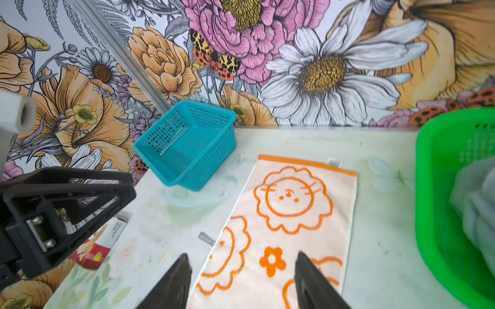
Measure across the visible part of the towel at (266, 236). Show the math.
Physical size ≈ 25.3 cm
Opposite edges: (222, 230), (348, 249)
Size in the image = √((348 − 222)² + (249 − 230)²) = 127 px
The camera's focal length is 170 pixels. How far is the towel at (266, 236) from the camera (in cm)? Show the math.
Distance = focal length × physical size / size in the image = 170 × 25.3 / 127 = 33.9 cm
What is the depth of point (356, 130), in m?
0.43
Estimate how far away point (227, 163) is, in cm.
53.6
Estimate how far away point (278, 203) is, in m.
0.40
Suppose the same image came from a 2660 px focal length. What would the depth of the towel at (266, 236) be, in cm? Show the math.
Distance = focal length × physical size / size in the image = 2660 × 25.3 / 127 = 529.9 cm
